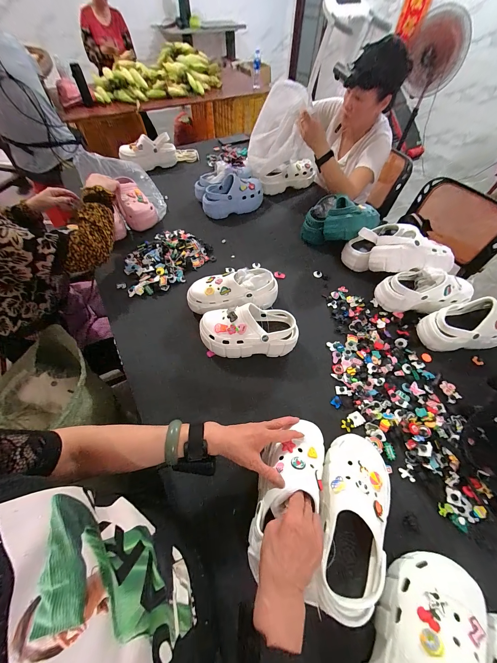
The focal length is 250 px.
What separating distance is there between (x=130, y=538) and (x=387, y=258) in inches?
30.64

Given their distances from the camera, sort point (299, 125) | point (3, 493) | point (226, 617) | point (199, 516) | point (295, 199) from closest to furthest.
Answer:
point (3, 493), point (226, 617), point (199, 516), point (299, 125), point (295, 199)

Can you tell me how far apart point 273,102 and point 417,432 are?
111.7 cm

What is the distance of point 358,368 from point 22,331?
1.021 meters

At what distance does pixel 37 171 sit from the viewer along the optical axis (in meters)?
1.688

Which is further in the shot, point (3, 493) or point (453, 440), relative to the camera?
point (453, 440)

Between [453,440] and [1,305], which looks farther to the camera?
[1,305]

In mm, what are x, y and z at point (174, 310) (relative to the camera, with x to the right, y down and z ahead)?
(-229, -65, 774)

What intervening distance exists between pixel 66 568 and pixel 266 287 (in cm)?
59.3

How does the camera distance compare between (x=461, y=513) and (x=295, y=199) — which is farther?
(x=295, y=199)

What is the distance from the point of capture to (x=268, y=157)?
0.998 m

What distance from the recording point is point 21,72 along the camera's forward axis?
1.403 meters

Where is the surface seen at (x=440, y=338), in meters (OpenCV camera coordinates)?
(0.478, 0.019, 0.621)

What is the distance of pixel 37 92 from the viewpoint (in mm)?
1478

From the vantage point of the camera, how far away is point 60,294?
0.811 m

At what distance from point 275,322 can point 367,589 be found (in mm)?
495

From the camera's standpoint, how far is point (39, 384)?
760 millimetres

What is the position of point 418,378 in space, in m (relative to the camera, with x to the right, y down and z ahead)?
(0.419, 0.117, 0.615)

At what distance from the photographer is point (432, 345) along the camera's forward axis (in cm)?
63.8

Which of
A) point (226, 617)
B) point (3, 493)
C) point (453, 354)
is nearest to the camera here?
point (3, 493)

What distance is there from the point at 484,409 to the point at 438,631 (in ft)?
1.406

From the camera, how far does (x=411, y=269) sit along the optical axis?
69.5 cm

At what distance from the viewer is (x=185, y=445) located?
1.305ft
